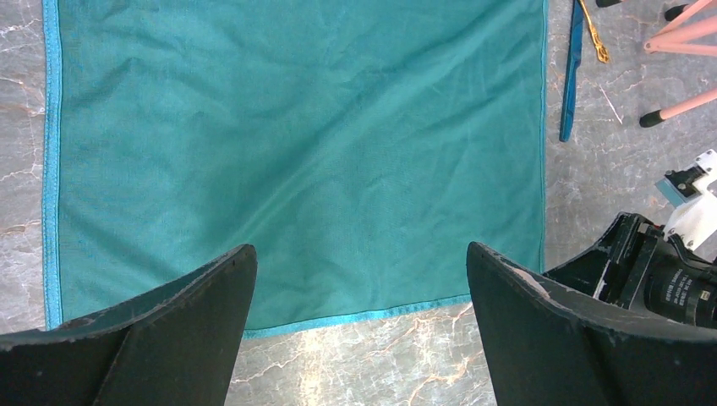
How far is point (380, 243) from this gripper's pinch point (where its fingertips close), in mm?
204

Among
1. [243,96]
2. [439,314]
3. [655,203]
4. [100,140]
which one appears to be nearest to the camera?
[100,140]

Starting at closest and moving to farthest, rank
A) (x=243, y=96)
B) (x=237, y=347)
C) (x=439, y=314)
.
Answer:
(x=237, y=347), (x=243, y=96), (x=439, y=314)

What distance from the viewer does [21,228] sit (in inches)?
9.43

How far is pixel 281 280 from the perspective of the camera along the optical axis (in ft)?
1.02

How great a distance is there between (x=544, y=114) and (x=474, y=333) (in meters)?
0.27

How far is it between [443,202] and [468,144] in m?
0.07

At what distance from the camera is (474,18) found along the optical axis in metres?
0.40

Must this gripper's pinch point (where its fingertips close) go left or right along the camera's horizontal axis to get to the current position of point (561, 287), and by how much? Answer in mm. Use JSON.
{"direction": "right", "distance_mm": 55}

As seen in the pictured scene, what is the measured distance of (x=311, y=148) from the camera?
32.1 cm

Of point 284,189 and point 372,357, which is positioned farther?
point 372,357

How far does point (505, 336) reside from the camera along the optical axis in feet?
0.35

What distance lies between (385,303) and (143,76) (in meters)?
0.28

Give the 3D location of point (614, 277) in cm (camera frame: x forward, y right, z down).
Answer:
(33.7, 23.3, 6.8)

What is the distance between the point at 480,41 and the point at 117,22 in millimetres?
338

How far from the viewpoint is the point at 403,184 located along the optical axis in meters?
0.36

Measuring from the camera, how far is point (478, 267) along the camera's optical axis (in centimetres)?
13.3

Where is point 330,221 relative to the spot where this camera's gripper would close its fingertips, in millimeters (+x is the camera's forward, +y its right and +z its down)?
(180, -29, -3)

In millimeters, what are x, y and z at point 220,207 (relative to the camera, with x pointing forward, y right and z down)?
(291, -115, 3)

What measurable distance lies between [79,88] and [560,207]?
1.633ft

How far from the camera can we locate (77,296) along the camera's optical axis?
0.829 ft

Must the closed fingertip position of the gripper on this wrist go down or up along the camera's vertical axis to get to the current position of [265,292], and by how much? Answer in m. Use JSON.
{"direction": "down", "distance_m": 0.055}

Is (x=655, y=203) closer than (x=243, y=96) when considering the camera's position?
No

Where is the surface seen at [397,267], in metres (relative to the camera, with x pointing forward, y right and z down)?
(0.360, 0.033, 0.062)

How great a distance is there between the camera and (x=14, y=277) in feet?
0.78

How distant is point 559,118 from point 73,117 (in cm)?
49.1
